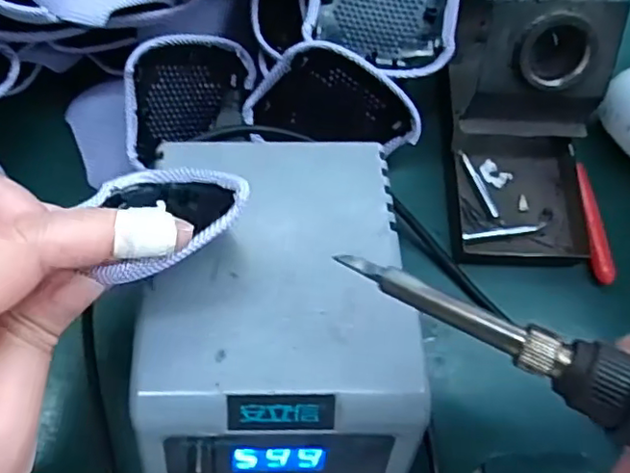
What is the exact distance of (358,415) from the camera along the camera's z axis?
231mm

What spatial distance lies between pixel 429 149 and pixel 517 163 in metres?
0.05

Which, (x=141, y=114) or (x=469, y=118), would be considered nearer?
(x=141, y=114)

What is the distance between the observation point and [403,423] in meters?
0.23

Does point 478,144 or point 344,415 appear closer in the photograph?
point 344,415

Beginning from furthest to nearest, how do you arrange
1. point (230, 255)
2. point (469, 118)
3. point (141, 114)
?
point (469, 118)
point (141, 114)
point (230, 255)

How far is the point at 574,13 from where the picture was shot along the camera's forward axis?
0.30 m

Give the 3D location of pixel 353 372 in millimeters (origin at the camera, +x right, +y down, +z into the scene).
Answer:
(13, 51, 230)

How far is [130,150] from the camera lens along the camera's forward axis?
0.30 m

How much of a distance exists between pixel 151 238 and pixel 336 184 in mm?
112

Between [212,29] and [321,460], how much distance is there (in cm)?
23.4

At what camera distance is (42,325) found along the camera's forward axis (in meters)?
0.18

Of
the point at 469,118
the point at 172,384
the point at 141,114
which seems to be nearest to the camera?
the point at 172,384

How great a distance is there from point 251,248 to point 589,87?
0.662 feet

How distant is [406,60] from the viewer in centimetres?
33.1

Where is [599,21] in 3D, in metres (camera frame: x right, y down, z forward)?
(0.136, -0.105, 0.306)

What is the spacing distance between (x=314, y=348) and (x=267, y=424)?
0.109 ft

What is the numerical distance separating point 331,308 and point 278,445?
2.30 inches

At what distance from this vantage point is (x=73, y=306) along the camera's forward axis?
183 millimetres

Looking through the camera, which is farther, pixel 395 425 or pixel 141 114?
pixel 141 114

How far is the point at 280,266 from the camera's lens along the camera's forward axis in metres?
0.25

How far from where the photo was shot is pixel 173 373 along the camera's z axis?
0.732ft

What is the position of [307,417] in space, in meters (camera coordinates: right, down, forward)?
(-0.004, 0.068, 0.229)
